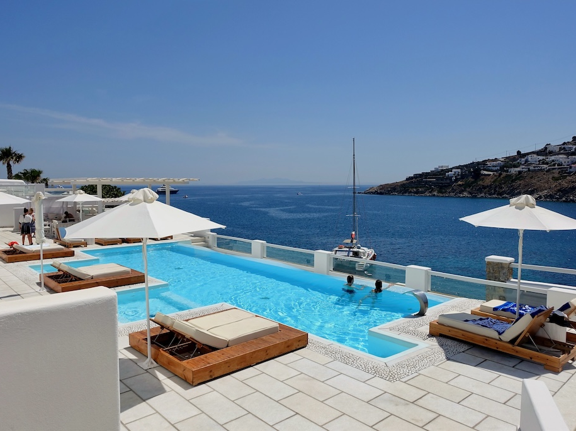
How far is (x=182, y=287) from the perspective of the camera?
1199 centimetres

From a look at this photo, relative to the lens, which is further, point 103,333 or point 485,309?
point 485,309

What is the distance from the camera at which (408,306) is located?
397 inches

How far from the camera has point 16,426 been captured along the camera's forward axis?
120 inches

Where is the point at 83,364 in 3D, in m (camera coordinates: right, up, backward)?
(-1.70, -1.24, -3.39)

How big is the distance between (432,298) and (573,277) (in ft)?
86.3

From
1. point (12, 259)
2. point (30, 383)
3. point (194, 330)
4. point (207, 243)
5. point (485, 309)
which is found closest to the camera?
point (30, 383)

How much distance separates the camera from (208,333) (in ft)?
19.5

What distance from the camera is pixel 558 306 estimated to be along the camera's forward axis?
7.82 meters

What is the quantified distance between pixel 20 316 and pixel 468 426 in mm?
4273

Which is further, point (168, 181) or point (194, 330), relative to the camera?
point (168, 181)

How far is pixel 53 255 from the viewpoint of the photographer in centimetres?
1513

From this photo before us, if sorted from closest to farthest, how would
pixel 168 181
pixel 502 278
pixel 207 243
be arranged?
1. pixel 502 278
2. pixel 207 243
3. pixel 168 181

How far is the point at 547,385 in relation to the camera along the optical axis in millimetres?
5228

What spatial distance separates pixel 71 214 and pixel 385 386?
76.2ft

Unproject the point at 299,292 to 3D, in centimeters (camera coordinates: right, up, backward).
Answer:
(32, -221, -1167)

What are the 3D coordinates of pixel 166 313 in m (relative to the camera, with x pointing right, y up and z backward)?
(-2.85, -2.32, -9.56)

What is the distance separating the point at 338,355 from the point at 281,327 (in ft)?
3.71

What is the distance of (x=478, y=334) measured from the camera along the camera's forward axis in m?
6.41

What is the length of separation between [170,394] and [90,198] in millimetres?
15583

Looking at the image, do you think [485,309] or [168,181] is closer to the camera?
[485,309]

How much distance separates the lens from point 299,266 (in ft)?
44.5

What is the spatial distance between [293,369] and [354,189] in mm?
27862
